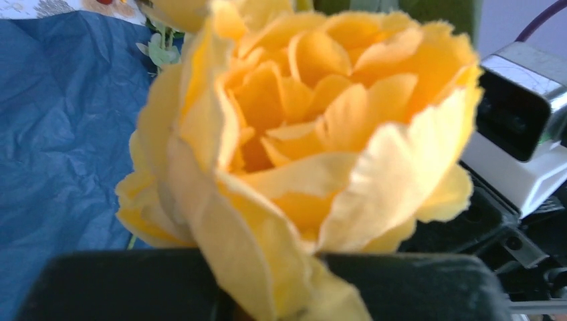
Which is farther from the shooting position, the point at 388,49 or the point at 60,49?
the point at 60,49

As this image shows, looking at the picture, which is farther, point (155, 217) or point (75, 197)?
point (75, 197)

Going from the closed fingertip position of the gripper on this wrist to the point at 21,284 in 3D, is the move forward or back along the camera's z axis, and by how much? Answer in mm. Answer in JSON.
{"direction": "forward", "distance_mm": 116}

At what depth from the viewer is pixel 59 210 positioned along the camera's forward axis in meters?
0.304

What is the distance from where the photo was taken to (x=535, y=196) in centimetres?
13.5

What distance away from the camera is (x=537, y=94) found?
0.378 ft

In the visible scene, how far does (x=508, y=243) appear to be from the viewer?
124mm

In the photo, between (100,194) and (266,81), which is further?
(100,194)

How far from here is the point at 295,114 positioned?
2.65 inches

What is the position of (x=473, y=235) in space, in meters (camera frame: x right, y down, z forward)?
(0.082, 0.031, 0.124)

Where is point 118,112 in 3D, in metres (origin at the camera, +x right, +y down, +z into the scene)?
(-0.225, -0.069, 0.386)

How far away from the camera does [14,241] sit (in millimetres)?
273

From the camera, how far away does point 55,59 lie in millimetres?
354

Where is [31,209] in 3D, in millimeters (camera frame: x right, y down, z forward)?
(-259, 47, 290)

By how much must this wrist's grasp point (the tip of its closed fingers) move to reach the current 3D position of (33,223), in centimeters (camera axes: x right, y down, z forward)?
(-25.1, 4.1, 13.8)

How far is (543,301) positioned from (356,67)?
169 mm

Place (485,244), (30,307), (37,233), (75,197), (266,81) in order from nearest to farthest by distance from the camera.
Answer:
(30,307) < (266,81) < (485,244) < (37,233) < (75,197)

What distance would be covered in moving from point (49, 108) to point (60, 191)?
97 millimetres

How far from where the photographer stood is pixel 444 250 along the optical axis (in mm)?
132

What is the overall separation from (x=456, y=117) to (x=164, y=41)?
0.498 m

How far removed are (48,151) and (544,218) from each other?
1.420ft

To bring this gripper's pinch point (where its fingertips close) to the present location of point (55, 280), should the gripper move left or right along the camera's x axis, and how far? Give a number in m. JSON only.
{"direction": "left", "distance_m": 0.023}

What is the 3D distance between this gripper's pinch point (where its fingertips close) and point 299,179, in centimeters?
9.1

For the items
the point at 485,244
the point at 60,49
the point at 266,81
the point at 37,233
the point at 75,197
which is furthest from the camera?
the point at 60,49

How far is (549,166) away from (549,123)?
0.075 ft

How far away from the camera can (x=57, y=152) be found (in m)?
0.318
